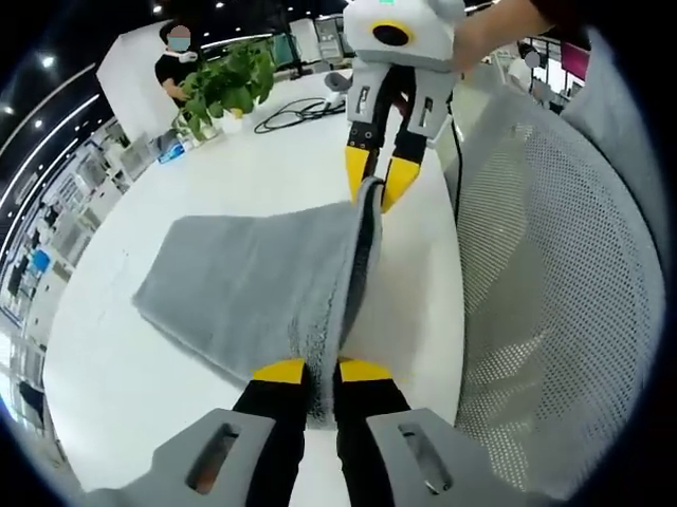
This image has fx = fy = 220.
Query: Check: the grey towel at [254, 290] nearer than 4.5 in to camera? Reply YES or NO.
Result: NO
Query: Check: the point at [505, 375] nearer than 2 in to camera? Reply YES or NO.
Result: NO
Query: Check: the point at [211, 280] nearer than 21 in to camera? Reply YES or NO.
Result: YES
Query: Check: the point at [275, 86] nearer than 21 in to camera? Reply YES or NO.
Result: NO
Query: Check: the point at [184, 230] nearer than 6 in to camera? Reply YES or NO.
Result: NO
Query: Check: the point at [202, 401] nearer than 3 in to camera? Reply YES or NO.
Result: NO
